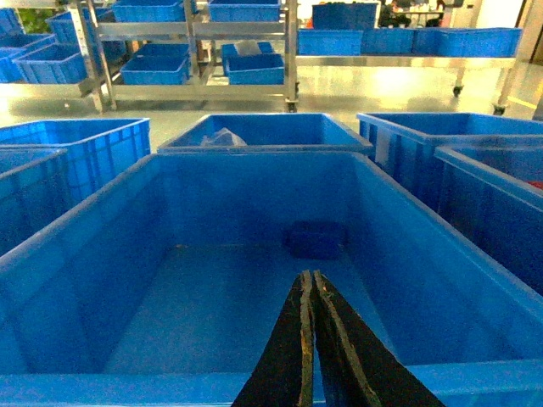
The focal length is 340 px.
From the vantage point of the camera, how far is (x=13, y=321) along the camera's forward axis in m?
0.22

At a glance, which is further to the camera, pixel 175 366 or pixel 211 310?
pixel 211 310

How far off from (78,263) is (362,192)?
0.34 metres

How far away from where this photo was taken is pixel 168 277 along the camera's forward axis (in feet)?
1.60

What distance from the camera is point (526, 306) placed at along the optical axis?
0.18 metres

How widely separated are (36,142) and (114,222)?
0.79m

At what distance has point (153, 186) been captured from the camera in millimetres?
488

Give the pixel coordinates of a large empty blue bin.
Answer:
[255, 156]

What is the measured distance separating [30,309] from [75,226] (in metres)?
0.08

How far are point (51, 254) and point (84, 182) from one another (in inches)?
17.41

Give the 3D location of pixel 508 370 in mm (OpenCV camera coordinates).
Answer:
(98, 69, 148)

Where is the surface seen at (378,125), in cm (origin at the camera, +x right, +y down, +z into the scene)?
(22.9, -20.3, 79.9)

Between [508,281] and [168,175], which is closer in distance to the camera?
[508,281]

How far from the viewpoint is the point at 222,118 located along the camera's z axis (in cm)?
97.3

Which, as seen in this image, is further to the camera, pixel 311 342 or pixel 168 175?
pixel 168 175

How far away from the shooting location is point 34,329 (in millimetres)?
236

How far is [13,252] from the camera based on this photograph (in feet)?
0.76

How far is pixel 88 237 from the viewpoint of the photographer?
31.1 cm
